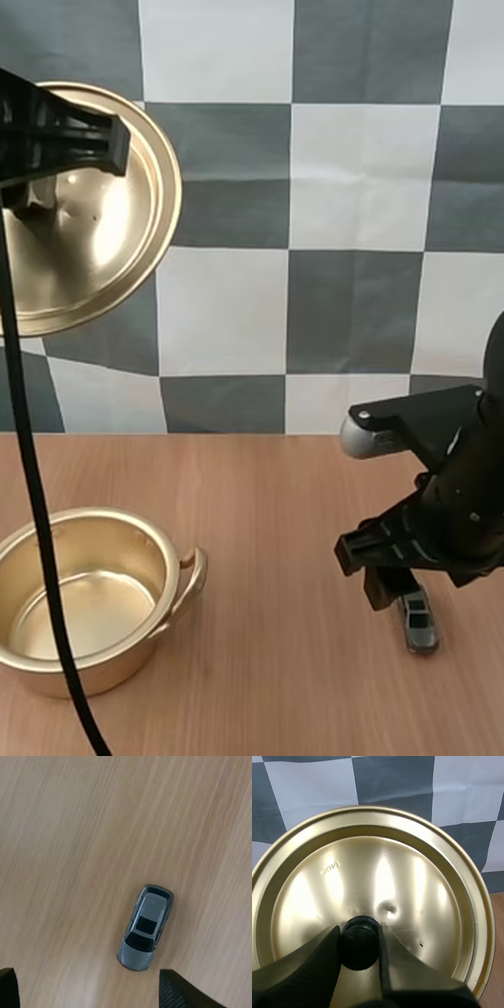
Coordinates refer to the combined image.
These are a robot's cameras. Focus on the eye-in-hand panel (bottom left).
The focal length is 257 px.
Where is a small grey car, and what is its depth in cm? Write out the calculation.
Location: (146, 928)
Opposite edges: (129, 969), (160, 886)
Size in the image = √((160 - 129)² + (969 - 886)²) = 89 px
Real size ≈ 6.9 cm
Distance = focal length · real size / size in the image = 257 · 6.9 / 89 = 19.9 cm
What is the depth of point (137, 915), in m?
0.194
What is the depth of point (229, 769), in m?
0.209
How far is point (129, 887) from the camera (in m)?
0.213
